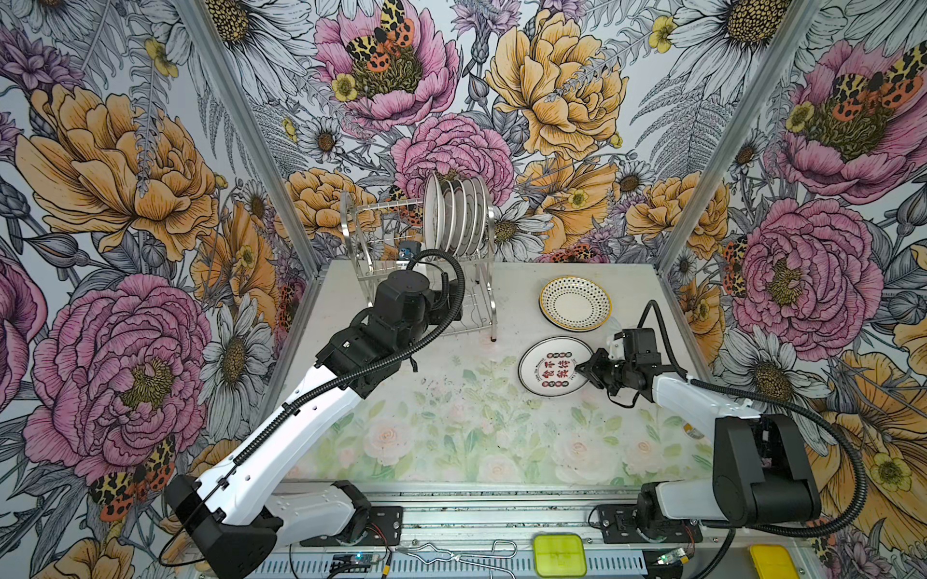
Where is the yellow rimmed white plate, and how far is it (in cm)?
(569, 303), 111.2 cm
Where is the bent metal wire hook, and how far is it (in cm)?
(427, 552), 72.7 cm
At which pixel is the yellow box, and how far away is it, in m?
(771, 560), 0.707 m
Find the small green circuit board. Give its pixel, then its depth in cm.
(342, 558), 72.7 cm
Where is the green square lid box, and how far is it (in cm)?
(556, 556), 70.5 cm
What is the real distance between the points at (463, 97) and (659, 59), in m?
0.443
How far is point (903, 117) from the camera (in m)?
0.573
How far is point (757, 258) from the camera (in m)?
0.869
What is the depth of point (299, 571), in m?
0.710
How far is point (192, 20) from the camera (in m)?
0.719
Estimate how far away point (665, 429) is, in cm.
89.5
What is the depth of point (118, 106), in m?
0.583
